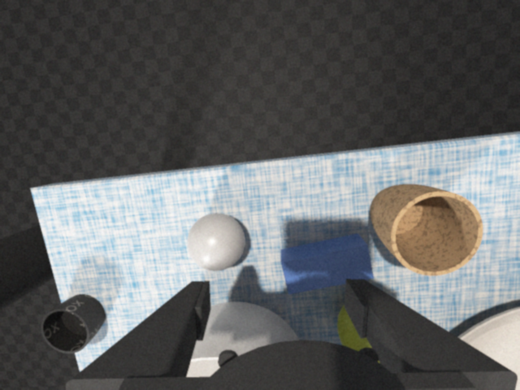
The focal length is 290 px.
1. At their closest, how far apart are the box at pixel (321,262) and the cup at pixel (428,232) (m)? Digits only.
0.01
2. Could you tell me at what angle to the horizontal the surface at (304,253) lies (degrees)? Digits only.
90
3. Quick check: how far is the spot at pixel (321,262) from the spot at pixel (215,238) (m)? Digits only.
0.08
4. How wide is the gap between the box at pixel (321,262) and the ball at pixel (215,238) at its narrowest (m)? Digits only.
0.03
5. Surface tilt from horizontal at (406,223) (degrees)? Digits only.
0
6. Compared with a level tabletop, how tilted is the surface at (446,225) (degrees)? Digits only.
86
